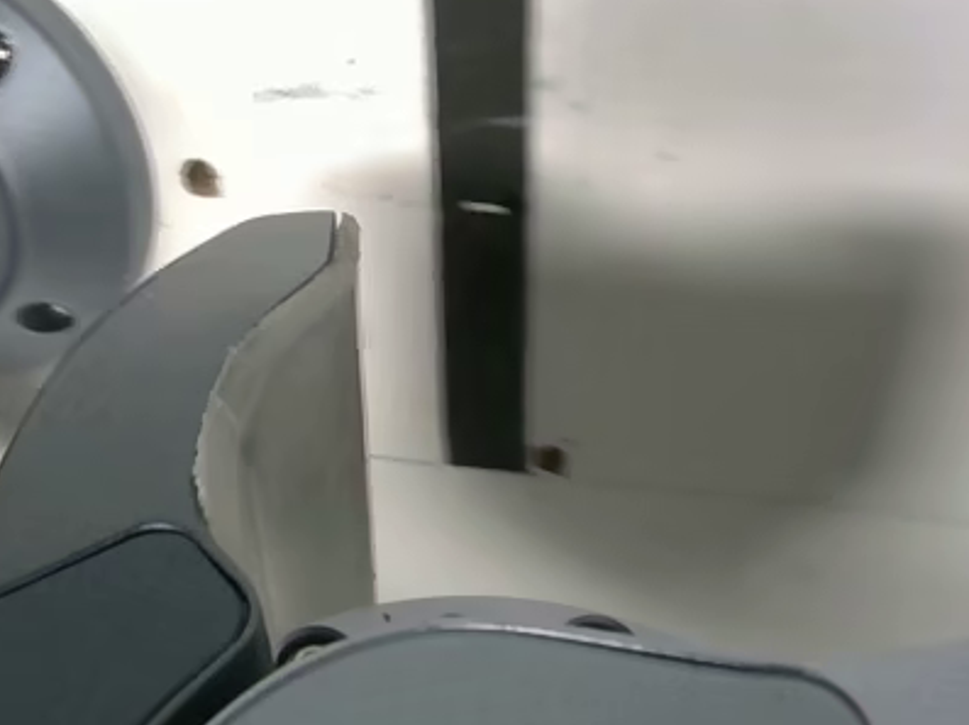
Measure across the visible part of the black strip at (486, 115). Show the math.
Real span ≈ 1.9 cm
Edge pixels: (433, 115), (528, 115)
Span in pixels = 528 − 433 = 95 px
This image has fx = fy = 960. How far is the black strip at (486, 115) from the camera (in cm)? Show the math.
Distance from the camera = focal length × real span / span in pixels = 960 × 1.9 / 95 = 19.2 cm
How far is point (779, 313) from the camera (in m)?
0.193
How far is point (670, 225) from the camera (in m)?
0.189
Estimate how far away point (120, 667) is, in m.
0.065
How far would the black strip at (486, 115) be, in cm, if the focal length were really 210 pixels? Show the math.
Distance from the camera = focal length × real span / span in pixels = 210 × 1.9 / 95 = 4.2 cm
